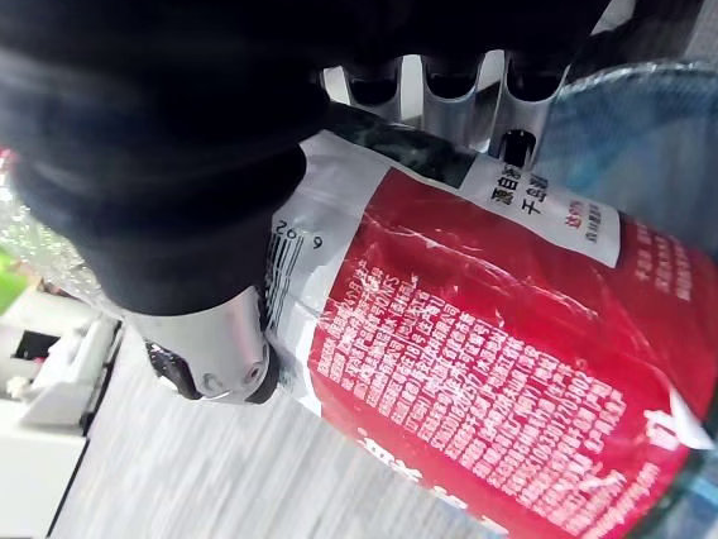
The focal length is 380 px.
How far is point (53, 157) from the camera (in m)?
0.045
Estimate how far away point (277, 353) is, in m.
0.080
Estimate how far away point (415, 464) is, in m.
0.072
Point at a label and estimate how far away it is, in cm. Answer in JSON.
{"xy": [530, 371], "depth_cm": 6.1}
